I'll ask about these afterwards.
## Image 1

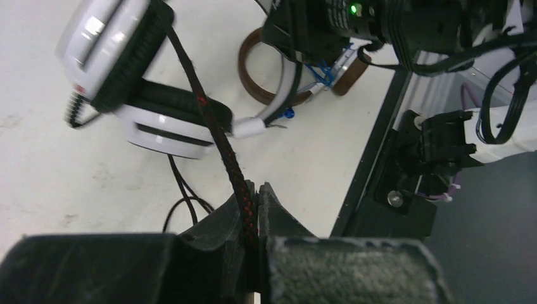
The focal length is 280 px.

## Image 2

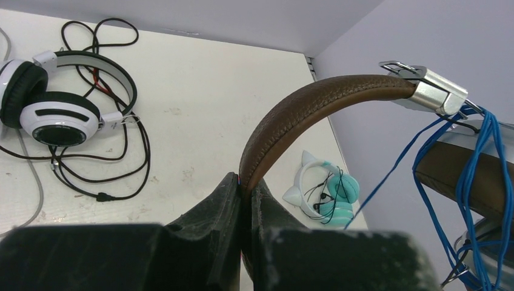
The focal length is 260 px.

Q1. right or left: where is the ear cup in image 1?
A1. Left

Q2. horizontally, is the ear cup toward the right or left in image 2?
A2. Right

